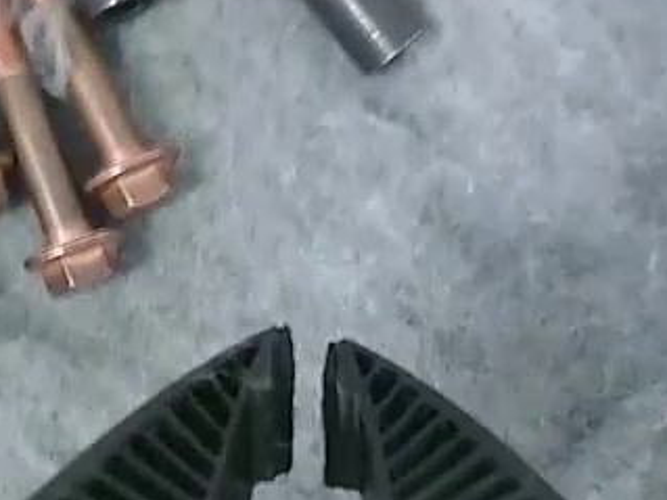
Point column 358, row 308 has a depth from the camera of 212 mm.
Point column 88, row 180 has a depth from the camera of 197 mm.
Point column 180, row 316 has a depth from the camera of 206 mm.
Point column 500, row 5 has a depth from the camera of 220 mm.
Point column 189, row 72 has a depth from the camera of 208 mm.
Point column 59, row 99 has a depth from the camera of 207 mm.
